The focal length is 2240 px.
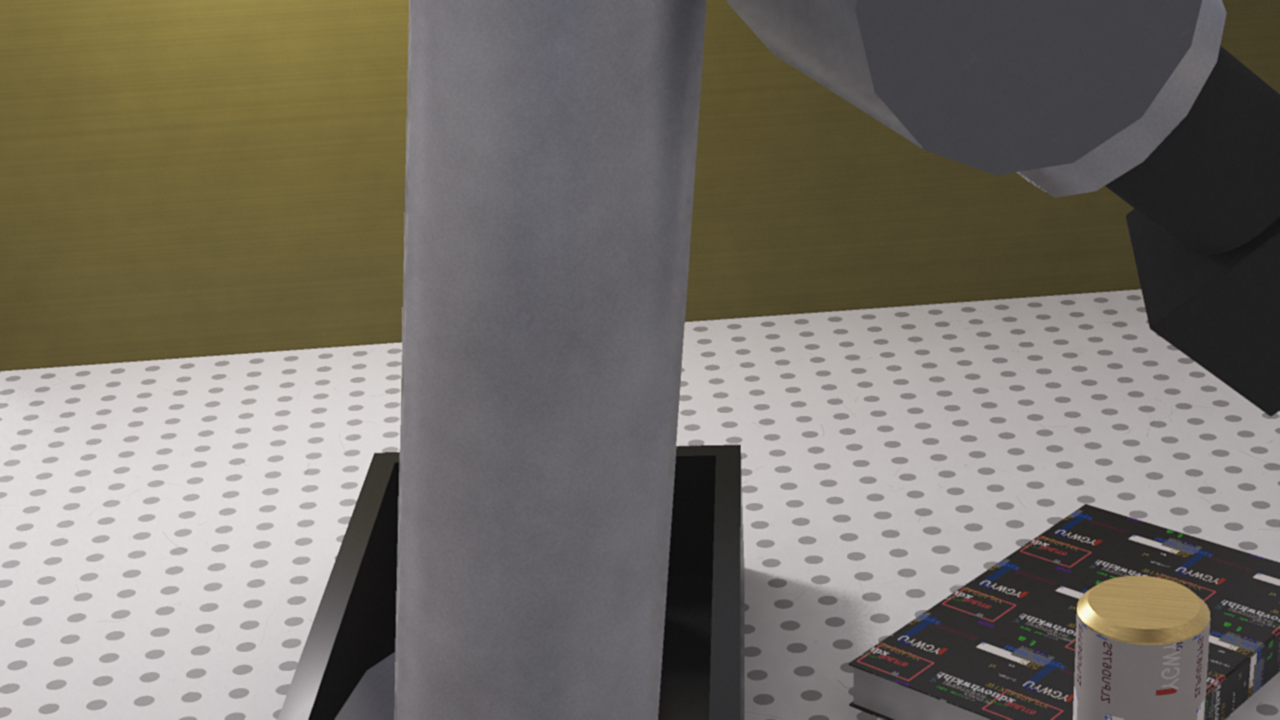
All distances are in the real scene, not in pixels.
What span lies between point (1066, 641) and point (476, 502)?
58.5 centimetres

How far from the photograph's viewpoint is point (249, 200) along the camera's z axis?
5.011 feet

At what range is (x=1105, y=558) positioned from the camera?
3.877ft

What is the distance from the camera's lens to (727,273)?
157.7 cm

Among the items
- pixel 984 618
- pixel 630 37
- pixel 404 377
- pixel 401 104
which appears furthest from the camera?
pixel 401 104

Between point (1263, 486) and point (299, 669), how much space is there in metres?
0.60

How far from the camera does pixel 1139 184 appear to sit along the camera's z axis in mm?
636

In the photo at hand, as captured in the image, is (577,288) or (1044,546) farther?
(1044,546)

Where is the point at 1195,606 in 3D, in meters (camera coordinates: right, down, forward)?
(0.225, 0.100, 0.907)

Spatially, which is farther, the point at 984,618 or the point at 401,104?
the point at 401,104

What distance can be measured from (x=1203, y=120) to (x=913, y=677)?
0.51 m

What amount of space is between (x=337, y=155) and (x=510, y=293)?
98.1cm

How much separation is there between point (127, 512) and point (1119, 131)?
0.88 meters

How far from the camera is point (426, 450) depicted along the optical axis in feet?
1.94

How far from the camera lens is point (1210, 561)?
1.17 meters

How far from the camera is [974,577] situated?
1219 mm

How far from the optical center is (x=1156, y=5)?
0.58 metres

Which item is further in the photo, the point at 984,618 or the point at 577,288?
the point at 984,618

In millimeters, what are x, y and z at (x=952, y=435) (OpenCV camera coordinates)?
(194, 47, 1391)

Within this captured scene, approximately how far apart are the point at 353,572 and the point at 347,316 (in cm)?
49.4

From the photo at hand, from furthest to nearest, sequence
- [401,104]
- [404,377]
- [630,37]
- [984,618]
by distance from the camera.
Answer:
[401,104] > [984,618] > [404,377] > [630,37]

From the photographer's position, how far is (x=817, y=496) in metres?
1.32

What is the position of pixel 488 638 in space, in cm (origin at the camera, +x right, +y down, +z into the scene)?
(-4.0, 7.4, 59.7)
